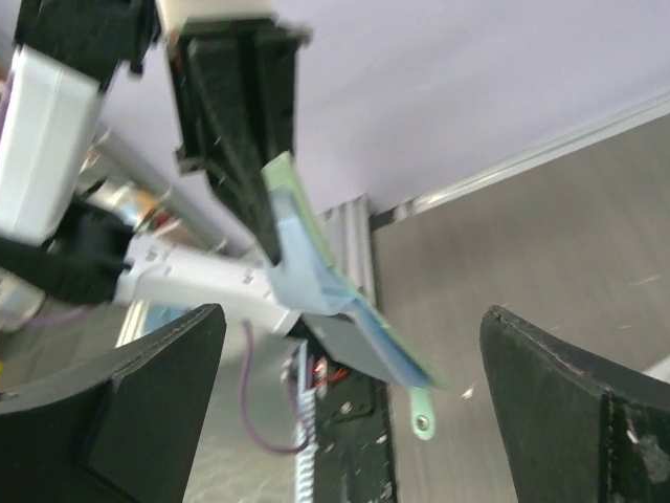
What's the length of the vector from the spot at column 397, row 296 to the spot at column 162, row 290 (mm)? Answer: 330 millimetres
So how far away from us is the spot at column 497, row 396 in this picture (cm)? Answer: 12.6 centimetres
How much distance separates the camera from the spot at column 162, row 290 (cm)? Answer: 48.3 centimetres
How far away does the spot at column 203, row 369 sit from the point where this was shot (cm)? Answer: 13.0 centimetres
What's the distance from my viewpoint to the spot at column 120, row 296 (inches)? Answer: 18.5 inches
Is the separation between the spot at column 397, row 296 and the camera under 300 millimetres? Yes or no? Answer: no
